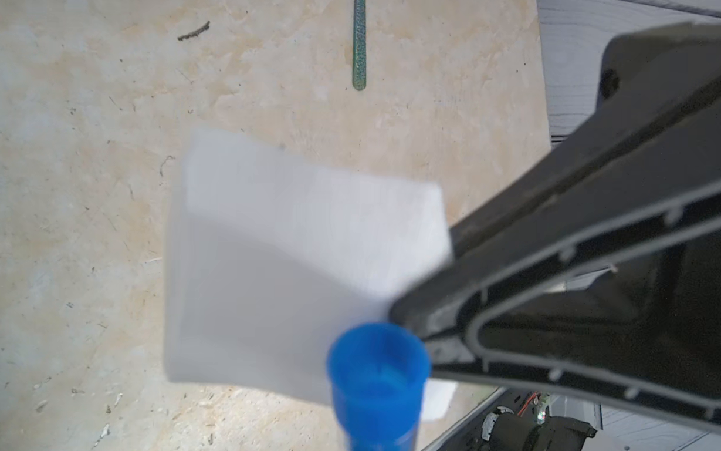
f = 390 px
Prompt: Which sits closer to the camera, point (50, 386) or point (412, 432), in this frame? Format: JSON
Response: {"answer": "point (412, 432)"}

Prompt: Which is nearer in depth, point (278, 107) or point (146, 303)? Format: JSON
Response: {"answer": "point (146, 303)"}

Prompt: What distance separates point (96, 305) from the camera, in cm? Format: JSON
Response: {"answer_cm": 27.2}

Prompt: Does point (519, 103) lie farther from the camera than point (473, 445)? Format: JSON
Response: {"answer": true}

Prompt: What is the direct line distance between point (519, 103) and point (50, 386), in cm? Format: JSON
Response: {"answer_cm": 59.7}

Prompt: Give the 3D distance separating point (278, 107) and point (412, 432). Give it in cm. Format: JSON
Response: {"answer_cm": 32.9}

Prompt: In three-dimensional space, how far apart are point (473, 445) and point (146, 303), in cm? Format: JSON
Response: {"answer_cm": 42.4}

